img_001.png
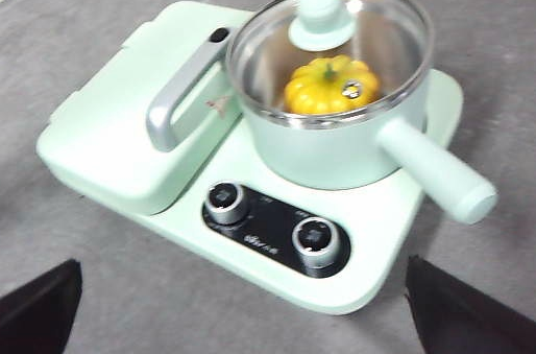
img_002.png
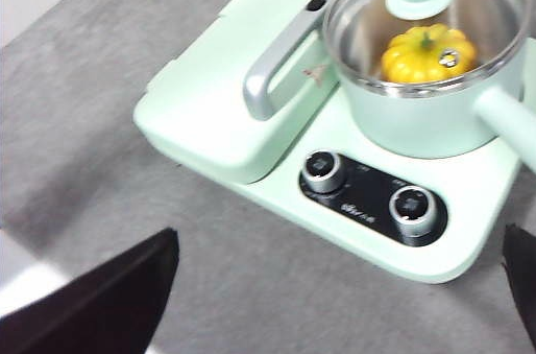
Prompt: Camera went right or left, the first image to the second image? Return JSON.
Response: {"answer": "left"}

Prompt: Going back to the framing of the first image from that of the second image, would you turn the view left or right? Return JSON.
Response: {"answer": "right"}

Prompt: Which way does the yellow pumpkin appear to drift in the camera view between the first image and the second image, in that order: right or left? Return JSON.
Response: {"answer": "right"}

